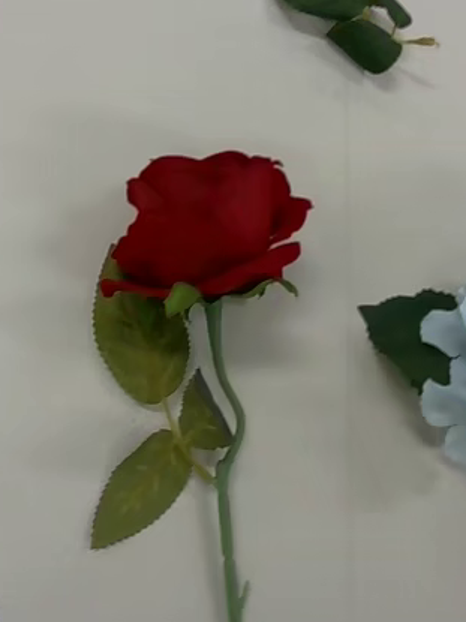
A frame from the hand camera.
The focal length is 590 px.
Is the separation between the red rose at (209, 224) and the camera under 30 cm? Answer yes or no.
Yes
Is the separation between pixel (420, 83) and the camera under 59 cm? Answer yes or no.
Yes
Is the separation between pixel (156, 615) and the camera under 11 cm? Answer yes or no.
No
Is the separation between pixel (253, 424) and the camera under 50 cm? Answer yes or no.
Yes
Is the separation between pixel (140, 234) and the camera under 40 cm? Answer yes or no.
Yes
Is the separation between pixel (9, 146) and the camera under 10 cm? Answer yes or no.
No
